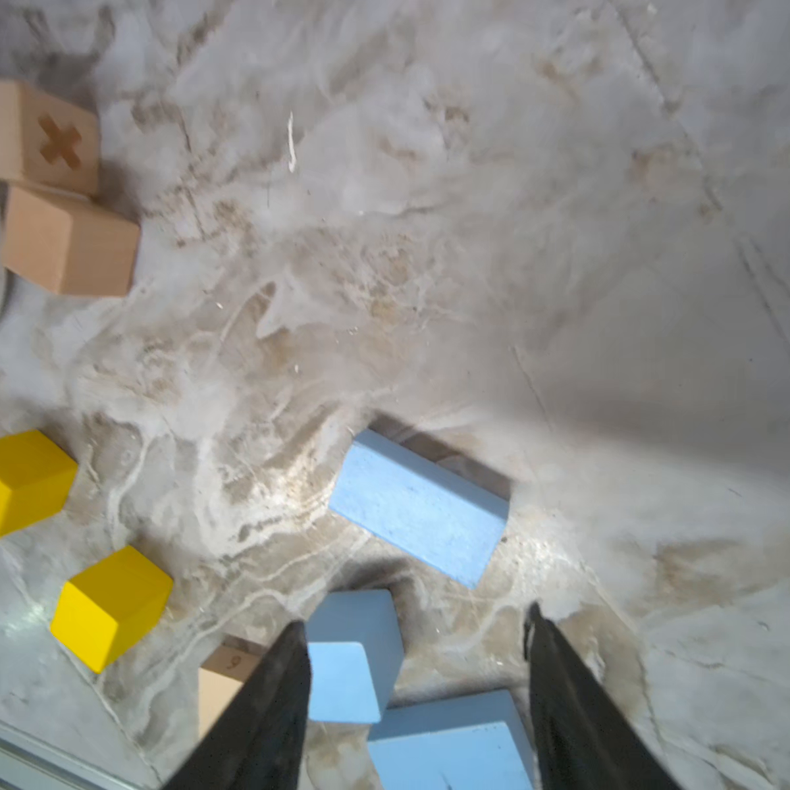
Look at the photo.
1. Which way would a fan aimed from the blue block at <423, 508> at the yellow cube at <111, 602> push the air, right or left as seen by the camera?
left
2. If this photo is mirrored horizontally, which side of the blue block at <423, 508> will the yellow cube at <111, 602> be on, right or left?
right
